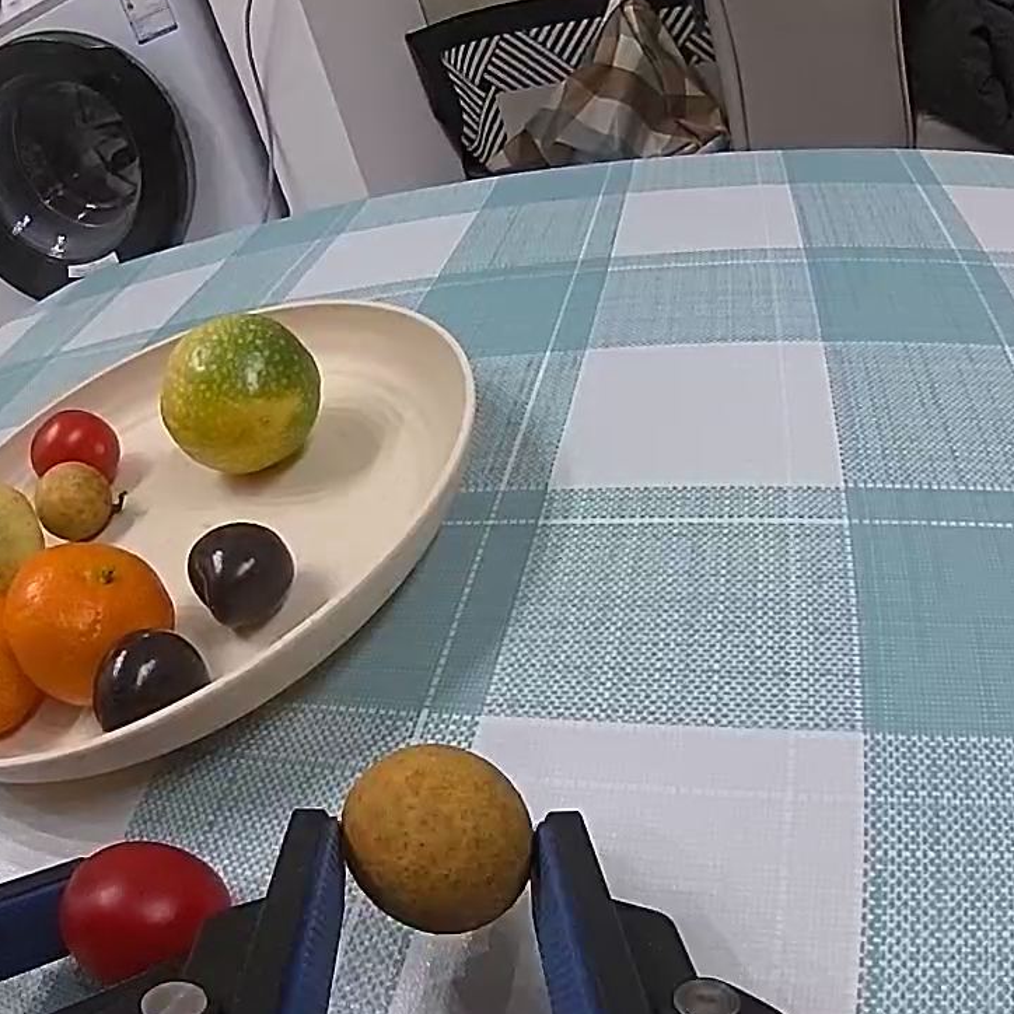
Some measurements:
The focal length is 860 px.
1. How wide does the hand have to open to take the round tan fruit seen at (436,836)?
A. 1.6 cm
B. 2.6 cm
B.
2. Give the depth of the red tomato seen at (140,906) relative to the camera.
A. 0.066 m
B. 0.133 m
B.
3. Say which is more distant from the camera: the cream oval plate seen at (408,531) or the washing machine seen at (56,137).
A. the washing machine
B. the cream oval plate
A.
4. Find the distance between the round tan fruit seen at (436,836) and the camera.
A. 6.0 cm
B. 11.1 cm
B.
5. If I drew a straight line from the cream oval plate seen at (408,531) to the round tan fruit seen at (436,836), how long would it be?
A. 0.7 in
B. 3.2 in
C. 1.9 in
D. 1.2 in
B.
